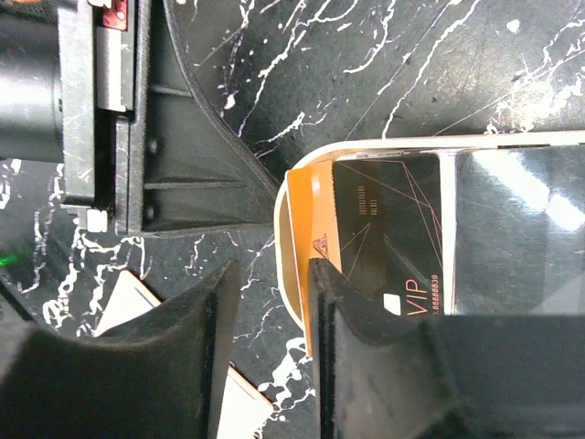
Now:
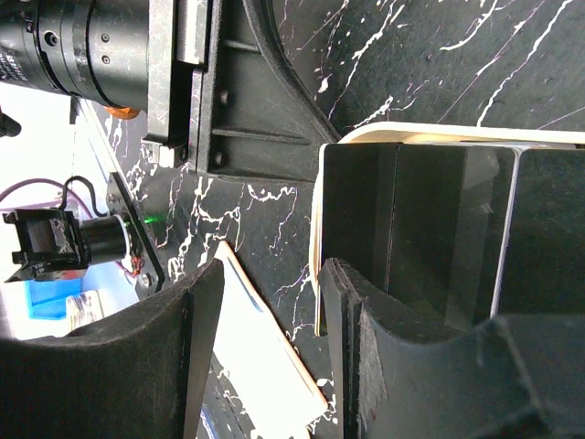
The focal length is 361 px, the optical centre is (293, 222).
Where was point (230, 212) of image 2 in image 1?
[129, 239]
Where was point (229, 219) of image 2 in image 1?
[129, 245]
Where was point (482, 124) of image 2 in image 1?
[386, 136]
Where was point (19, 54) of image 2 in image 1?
out of view
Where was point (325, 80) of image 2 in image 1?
[231, 96]
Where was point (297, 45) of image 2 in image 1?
[194, 61]
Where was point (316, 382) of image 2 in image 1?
[257, 388]
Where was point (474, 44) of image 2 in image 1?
[372, 69]
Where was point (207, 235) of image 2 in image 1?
[100, 267]
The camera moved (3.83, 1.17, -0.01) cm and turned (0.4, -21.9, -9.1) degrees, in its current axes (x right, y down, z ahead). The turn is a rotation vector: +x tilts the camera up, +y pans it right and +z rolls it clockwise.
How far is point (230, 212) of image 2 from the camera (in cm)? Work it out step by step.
Match in image 1: (129, 239)
Lens distortion: small
With the camera's turn undone = (129, 239) rotated by (-0.4, 21.9, 9.1) degrees = (276, 227)
Shift in x = 276 − 230 = 46 px
Pixels from centre = 276 − 293 = -17 px
Depth = (focal length × move right − pixels from centre × move ahead) ÷ shift = (361 × 3.83 − (-17) × (-0.01)) ÷ 46 = (1382.63 − 0.17) ÷ 46 = 1382.46 ÷ 46 = 30.1 cm
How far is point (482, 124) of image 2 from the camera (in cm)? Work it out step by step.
Match in image 1: (386, 136)
Lens distortion: small
With the camera's turn undone = (386, 136) rotated by (-0.4, 21.9, 9.1) degrees = (574, 153)
Shift in x = 574 − 482 = 92 px
Pixels from centre = 574 − 293 = 281 px
Depth = (focal length × move right − pixels from centre × move ahead) ÷ shift = (361 × 3.83 − 281 × (-0.01)) ÷ 92 = (1382.63 − (-2.81)) ÷ 92 = 1385.44 ÷ 92 = 15.1 cm
